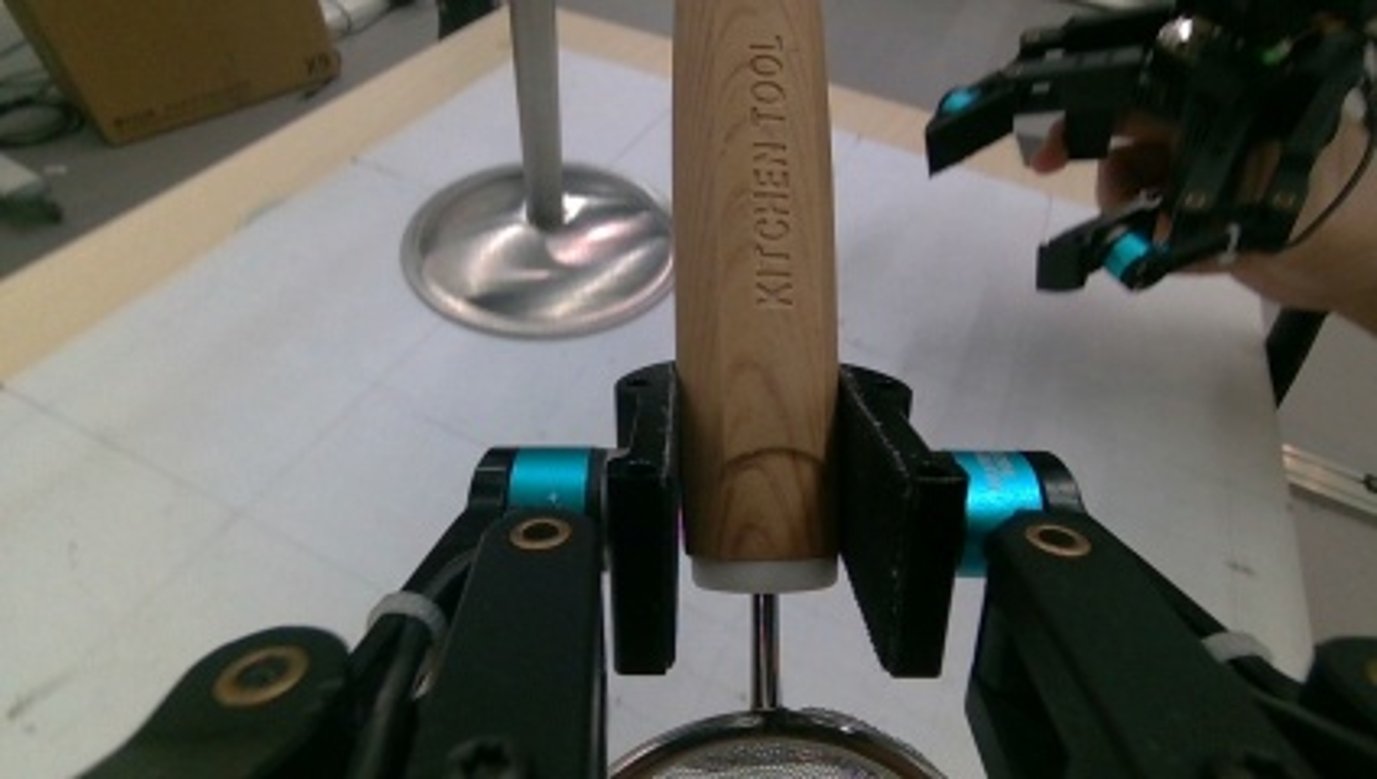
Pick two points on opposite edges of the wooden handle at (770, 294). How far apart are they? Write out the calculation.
True size ≈ 2.0 cm
Edge pixels: (675, 296), (831, 293)
Size in pixels = √((831 − 675)² + (296 − 293)²) = 156 px
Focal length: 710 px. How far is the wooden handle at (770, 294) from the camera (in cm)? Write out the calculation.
Distance = focal length × true size ÷ size in pixels = 710 × 2.0 ÷ 156 = 9.1 cm
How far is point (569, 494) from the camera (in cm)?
7.6
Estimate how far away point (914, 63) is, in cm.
202.4
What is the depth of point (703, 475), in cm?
9.0
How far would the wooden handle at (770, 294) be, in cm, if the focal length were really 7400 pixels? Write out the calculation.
Distance = focal length × true size ÷ size in pixels = 7400 × 2.0 ÷ 156 = 94.9 cm
